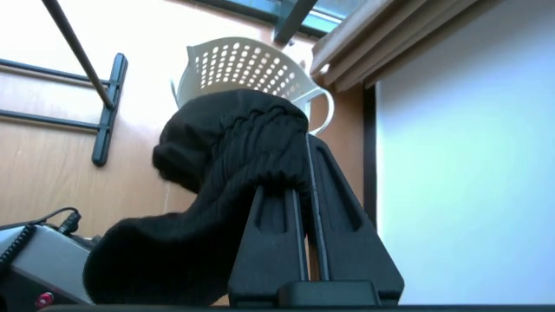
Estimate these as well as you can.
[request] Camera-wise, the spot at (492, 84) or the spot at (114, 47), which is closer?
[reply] spot at (492, 84)
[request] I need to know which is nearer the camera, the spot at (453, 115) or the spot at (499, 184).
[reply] spot at (499, 184)
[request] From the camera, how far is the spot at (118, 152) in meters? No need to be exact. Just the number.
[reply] 0.95
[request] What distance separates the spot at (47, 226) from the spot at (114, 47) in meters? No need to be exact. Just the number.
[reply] 0.67
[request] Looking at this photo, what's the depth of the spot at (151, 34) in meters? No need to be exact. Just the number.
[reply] 1.05
